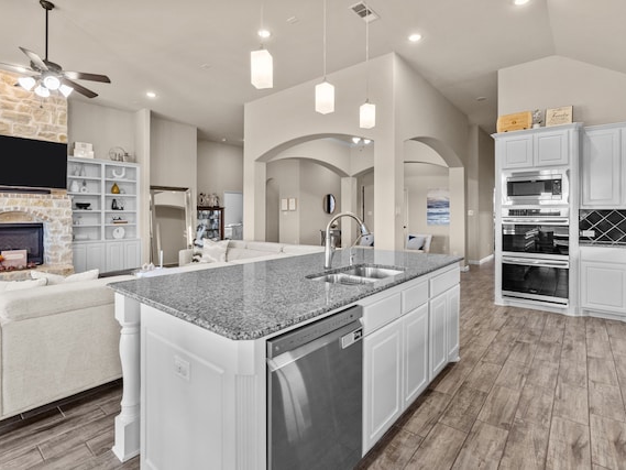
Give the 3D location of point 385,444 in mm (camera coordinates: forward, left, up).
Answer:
(1914, -396, -1143)

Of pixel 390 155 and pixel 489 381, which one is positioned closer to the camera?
pixel 489 381

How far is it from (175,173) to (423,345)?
24.7 ft

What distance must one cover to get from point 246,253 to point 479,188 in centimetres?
578

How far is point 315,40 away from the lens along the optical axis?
4293mm

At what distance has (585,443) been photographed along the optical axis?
192 cm

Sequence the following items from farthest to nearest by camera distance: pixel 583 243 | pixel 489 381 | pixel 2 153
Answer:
pixel 2 153 > pixel 583 243 > pixel 489 381

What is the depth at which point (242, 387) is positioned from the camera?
1.15m

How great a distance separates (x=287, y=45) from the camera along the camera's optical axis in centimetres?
442

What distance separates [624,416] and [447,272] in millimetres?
1326

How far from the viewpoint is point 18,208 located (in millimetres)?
5843

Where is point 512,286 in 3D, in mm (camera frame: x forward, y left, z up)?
(4661, -2648, -688)

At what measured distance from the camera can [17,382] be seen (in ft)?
6.53

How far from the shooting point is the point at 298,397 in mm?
1286

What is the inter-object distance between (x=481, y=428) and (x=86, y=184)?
7655 mm

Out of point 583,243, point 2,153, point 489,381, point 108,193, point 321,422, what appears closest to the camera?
point 321,422

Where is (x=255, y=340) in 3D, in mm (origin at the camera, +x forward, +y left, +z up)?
(1133, 186, -342)

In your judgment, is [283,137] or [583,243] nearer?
[583,243]

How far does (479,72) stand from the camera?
520cm

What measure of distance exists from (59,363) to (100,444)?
586mm

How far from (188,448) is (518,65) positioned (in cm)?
591

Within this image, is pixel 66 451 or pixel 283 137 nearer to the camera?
pixel 66 451

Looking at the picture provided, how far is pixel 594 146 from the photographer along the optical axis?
13.9 ft
